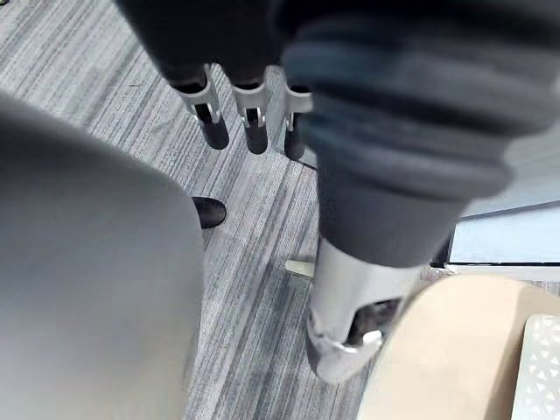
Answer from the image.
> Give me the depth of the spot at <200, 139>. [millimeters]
583
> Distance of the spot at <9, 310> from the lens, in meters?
0.082
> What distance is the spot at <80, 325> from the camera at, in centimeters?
9.8
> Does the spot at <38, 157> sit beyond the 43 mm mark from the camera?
yes
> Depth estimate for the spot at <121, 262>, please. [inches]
4.7
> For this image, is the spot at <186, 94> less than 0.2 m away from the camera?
yes
